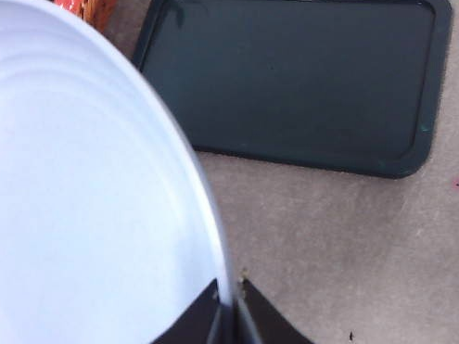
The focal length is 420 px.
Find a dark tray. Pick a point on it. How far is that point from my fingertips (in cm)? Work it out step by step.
Where the fingertips would meet: pixel (233, 309), depth ≈ 12.3 cm
Dark tray: pixel (297, 76), depth ≈ 36.0 cm
Forward = object depth − fingertip depth = 36.0 − 12.3 = 23.7 cm
Right of the fingertips ≈ 5.7 cm
Down from the fingertips ≈ -14.4 cm
Distance = √(forward² + right² + down²) = √(23.7² + 5.7² + (-14.4)²) = 28.3 cm
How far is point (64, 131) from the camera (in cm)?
16.3
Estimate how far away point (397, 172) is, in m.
0.314
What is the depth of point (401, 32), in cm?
34.8
